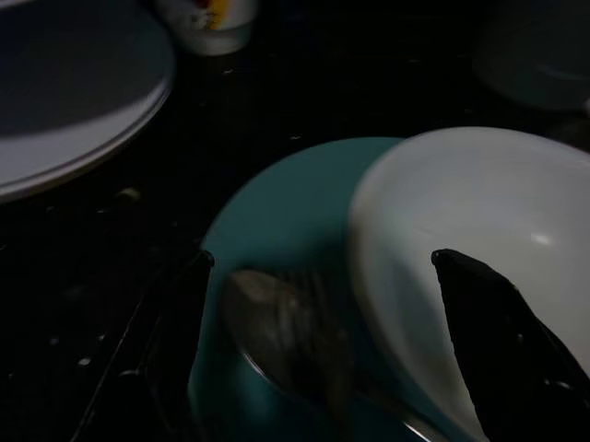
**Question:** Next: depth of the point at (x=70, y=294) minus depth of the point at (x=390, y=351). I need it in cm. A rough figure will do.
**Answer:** 5

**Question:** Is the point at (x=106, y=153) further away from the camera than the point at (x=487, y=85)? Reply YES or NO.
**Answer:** NO

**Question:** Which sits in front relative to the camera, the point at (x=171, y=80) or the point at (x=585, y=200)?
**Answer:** point at (x=585, y=200)

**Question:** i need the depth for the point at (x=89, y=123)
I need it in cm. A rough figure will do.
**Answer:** 23

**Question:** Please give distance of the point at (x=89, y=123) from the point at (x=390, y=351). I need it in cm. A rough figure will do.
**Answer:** 21

